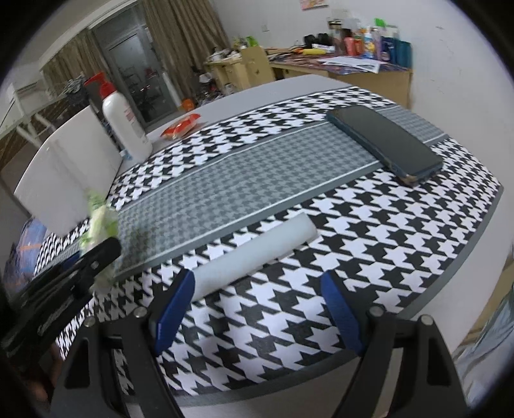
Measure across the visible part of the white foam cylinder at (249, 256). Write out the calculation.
Real size ≈ 2.1 cm
Edges: (243, 244), (257, 269)
Apparent size = √((257 - 243)² + (269 - 244)²) = 29 px
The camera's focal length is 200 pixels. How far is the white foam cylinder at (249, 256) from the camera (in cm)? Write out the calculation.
Depth = focal length × real size / apparent size = 200 × 2.1 / 29 = 14.5 cm
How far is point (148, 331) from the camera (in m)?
0.06
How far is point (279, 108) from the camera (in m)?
0.30
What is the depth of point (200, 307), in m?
0.13
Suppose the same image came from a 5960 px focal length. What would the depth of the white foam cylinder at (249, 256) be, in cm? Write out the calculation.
Depth = focal length × real size / apparent size = 5960 × 2.1 / 29 = 431.6 cm
